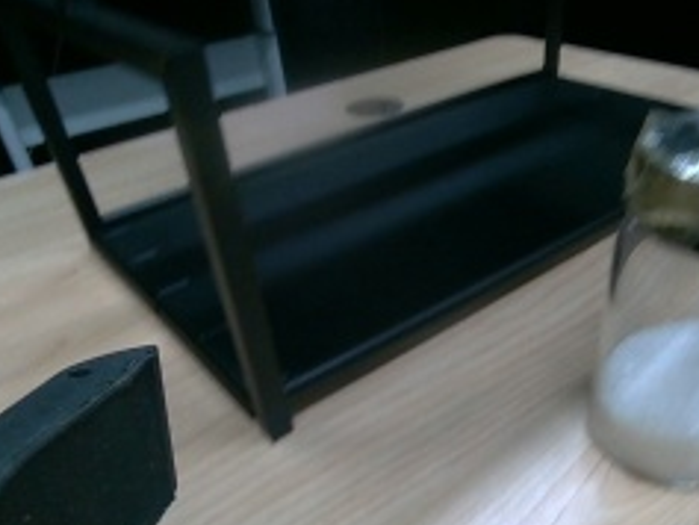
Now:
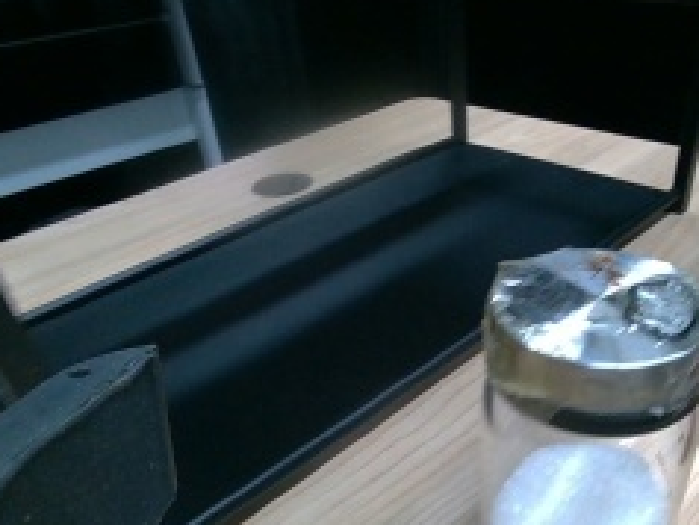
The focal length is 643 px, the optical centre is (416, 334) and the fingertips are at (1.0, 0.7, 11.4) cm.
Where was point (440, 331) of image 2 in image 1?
[541, 232]
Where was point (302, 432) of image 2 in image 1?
[411, 307]
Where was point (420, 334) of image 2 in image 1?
[519, 235]
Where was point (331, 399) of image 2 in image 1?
[436, 283]
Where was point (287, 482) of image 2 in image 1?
[401, 346]
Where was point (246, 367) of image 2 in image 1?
[349, 255]
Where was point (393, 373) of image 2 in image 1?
[495, 264]
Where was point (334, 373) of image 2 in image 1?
[437, 262]
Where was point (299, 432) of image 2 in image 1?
[408, 307]
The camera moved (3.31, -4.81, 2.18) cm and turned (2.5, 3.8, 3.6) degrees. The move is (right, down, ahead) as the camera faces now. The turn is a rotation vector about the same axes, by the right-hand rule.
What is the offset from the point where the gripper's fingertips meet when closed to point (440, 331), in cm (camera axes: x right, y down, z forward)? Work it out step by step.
Match in image 1: (541, 232)
Lens distortion: small
With the camera's turn undone = (541, 232) rotated by (-2.5, -3.8, -3.6) degrees = (491, 255)
Disparity in y = 255 - 331 = -76 px
Pixels from centre = 255 - 334 = -79 px
Depth = (focal length · move down - pixels from centre · move ahead) / disparity = (643 · (-4.81) - (-79) · 2.18) / (-76) = (-3092.83 - (-172.22)) / (-76) = -2920.61 / (-76) = 38.4 cm
Right of the camera = (x - centre x) · depth / focal length = (440 - 416) · 38.4 / 643 = 1.4 cm
Down from the camera = (y - centre y) · depth / focal length = (331 - 334) · 38.4 / 643 = -0.2 cm
From the fingertips = (right, down, depth) - fingertips = (1.4, -0.2, 38.4) - (1.0, 0.7, 11.4) = (0.4, -0.9, 27.0) cm
Would the fingertips close on that exact spot? no
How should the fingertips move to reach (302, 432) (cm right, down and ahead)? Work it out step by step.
Match in image 1: (411, 307)
Lens distortion: small
With the camera's turn undone = (411, 307) rotated by (-2.5, -3.8, -3.6) degrees = (368, 337)
Disparity in y = 337 - 432 = -95 px
Pixels from centre = 337 - 334 = 3 px
Depth = (focal length · move down - pixels from centre · move ahead) / disparity = (643 · (-4.81) - 3 · 2.18) / (-95) = (-3092.83 - 6.54) / (-95) = -3099.37 / (-95) = 32.6 cm
Right of the camera = (x - centre x) · depth / focal length = (302 - 416) · 32.6 / 643 = -5.8 cm
Down from the camera = (y - centre y) · depth / focal length = (432 - 334) · 32.6 / 643 = 5.0 cm
From the fingertips = (right, down, depth) - fingertips = (-5.8, 5.0, 32.6) - (1.0, 0.7, 11.4) = (-6.8, 4.3, 21.2) cm
Would the fingertips close on that exact spot? no
